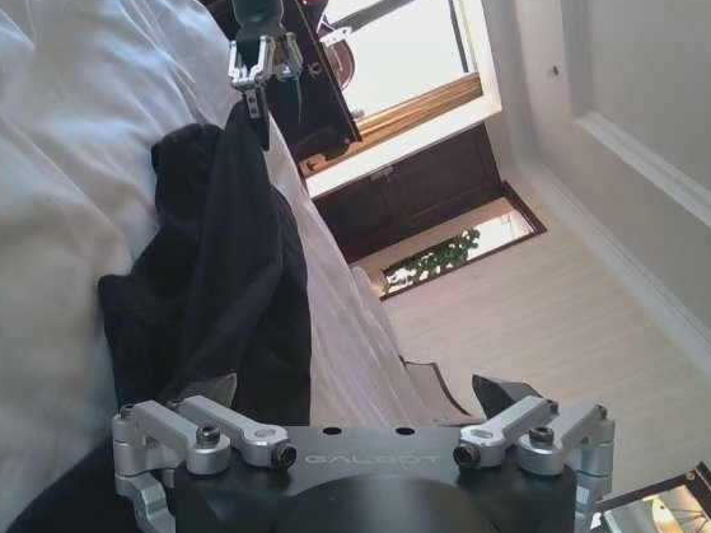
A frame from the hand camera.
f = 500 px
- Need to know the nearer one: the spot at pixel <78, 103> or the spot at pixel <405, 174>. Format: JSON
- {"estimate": "spot at pixel <78, 103>"}
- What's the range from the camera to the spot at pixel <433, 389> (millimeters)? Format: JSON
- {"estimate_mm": 3922}
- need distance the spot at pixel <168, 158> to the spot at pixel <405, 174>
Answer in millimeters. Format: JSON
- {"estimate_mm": 4872}
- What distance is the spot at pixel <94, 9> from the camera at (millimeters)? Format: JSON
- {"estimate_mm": 375}
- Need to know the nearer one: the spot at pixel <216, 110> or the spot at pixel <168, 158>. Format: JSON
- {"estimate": "spot at pixel <168, 158>"}
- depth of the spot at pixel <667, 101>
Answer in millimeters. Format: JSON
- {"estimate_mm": 3120}
